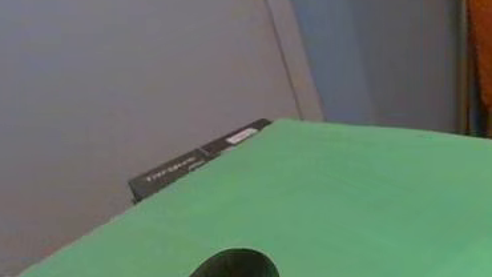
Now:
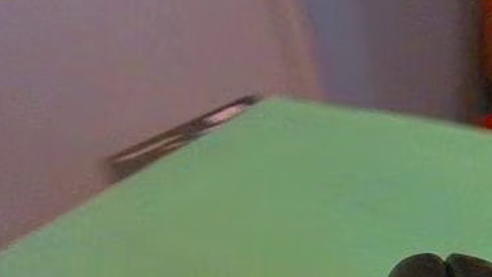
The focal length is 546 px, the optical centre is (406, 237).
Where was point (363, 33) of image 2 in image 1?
[361, 64]
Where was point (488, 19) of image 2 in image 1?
[479, 48]
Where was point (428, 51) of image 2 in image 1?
[423, 79]
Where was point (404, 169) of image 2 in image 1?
[409, 172]
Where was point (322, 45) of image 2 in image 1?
[323, 75]
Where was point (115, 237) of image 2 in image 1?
[145, 240]
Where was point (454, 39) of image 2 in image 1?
[447, 67]
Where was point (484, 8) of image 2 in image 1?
[475, 38]
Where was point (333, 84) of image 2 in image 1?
[333, 111]
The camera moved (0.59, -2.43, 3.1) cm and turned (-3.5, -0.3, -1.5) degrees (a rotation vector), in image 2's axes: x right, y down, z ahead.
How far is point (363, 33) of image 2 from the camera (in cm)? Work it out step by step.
Match in image 1: (361, 64)
Lens distortion: small
Without the rotation = (361, 64) rotated by (3.5, 0.3, 1.5) degrees = (368, 25)
Parallax in y = 25 - 33 = -8 px, too small to triangulate
Estimated depth ≈ 82.5 cm
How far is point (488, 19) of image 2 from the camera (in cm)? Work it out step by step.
Match in image 1: (479, 48)
Lens distortion: small
Without the rotation = (479, 48) rotated by (3.5, 0.3, 1.5) degrees = (489, 12)
Parallax in y = 12 - 19 = -7 px, too small to triangulate
Estimated depth ≈ 93.6 cm
